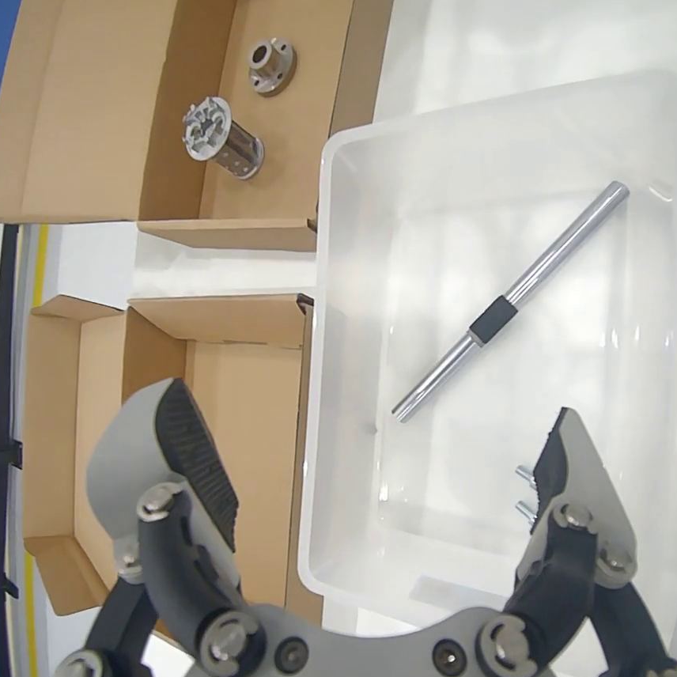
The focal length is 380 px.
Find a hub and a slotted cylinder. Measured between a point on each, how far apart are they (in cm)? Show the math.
Hub: pixel (270, 65), depth: about 32.7 cm
Slotted cylinder: pixel (221, 135), depth: about 31.0 cm
Offset across the image: about 8.7 cm
Depth offset = 32.7 - 31.0 = 1.7 cm
Total distance = sqrt(offset across the image^2 + depth offset^2) = sqrt(8.7^2 + 1.7^2) = 8.9 cm
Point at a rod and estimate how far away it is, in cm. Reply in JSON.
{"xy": [513, 300], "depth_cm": 26.7}
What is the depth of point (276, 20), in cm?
34.7
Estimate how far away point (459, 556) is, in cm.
28.0
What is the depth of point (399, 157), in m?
0.268
